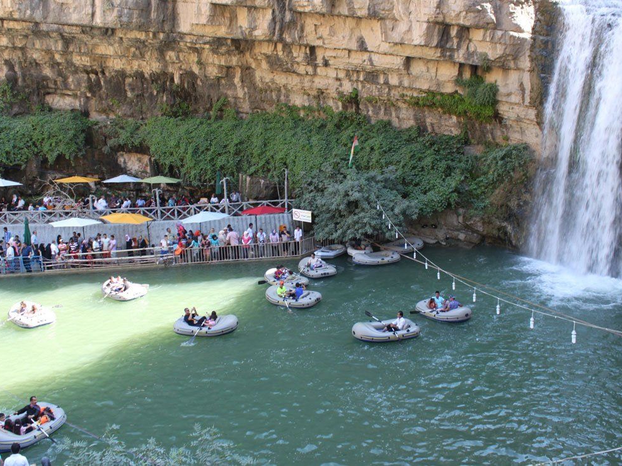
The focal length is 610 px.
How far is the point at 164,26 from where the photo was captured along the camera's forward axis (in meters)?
29.8

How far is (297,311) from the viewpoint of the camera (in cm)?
2111

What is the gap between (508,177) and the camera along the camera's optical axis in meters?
26.3

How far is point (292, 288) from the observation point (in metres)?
22.1

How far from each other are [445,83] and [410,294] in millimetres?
10414

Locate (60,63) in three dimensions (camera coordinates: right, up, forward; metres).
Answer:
(-14.31, 9.66, 34.71)

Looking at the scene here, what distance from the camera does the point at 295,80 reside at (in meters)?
31.1

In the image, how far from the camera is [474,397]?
49.5ft

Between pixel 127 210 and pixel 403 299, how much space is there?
14.7 meters

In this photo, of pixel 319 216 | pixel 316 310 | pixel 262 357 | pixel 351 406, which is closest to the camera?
pixel 351 406

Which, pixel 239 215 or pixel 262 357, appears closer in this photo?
pixel 262 357

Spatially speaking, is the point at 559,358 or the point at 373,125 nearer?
the point at 559,358

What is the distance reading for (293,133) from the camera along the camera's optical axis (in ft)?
103

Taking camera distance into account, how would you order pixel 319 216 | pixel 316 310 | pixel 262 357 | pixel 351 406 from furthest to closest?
pixel 319 216 → pixel 316 310 → pixel 262 357 → pixel 351 406

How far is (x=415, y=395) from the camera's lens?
604 inches

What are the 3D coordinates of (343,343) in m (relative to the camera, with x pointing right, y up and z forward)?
(1.00, -3.36, 18.45)

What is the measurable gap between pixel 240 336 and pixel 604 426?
10.6 meters

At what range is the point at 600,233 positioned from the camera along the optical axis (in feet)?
75.1

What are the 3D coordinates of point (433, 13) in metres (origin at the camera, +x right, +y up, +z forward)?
(4.93, 8.81, 24.30)

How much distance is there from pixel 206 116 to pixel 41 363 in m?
19.8

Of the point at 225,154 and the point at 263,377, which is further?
the point at 225,154

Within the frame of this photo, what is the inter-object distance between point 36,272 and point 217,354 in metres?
12.9

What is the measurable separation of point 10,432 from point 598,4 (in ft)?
86.8
